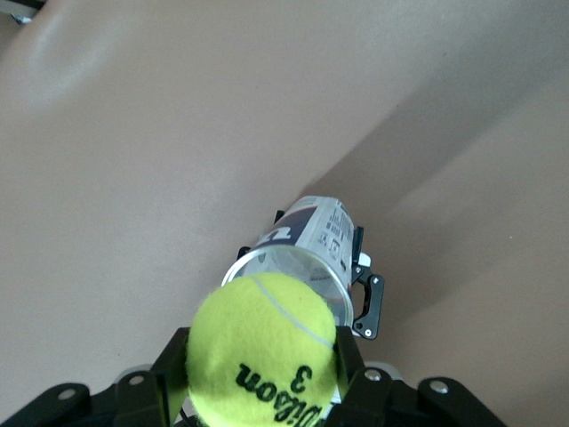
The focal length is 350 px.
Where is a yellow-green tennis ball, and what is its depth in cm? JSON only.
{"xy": [261, 360], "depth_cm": 12.1}
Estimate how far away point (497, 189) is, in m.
0.354
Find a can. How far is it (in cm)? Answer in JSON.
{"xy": [307, 246], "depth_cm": 18.4}
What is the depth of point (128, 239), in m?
0.433
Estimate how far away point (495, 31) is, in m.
0.310
